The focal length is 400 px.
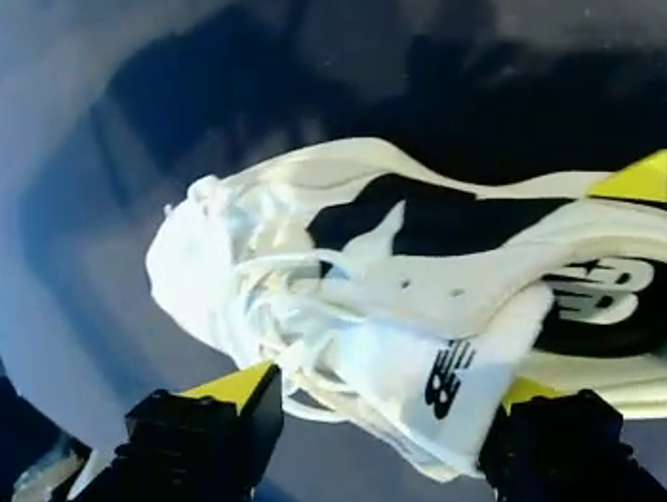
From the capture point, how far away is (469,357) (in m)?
0.091

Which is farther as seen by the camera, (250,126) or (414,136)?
(250,126)

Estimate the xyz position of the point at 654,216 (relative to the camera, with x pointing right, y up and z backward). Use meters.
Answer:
(0.106, 0.009, -0.102)

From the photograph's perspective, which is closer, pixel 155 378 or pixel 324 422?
pixel 324 422

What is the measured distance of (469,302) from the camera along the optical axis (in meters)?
0.095

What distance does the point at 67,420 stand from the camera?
1.553 ft

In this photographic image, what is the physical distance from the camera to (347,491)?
0.289 m

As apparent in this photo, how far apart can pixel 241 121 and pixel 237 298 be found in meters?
0.112

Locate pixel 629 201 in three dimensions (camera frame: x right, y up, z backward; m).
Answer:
(0.111, 0.016, -0.122)

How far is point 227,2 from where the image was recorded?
0.202 meters

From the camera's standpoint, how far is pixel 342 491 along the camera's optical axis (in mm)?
291

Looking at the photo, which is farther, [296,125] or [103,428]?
[103,428]

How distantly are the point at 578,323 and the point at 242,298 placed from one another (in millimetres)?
141

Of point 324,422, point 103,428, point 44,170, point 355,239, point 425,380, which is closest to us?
point 425,380

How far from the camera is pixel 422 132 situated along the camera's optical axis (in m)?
0.188

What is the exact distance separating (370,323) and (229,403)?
0.043 m

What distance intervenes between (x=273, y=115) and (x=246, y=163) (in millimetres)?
33

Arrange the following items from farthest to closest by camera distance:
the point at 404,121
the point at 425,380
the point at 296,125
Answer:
1. the point at 296,125
2. the point at 404,121
3. the point at 425,380

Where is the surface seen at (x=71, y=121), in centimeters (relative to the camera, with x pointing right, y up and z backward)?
(-22.9, 10.3, -28.1)

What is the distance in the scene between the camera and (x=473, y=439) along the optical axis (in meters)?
0.085

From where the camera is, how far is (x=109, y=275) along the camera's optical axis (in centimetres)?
31.0

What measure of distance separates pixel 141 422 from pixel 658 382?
0.538 ft

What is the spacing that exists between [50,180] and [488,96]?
37.6 centimetres
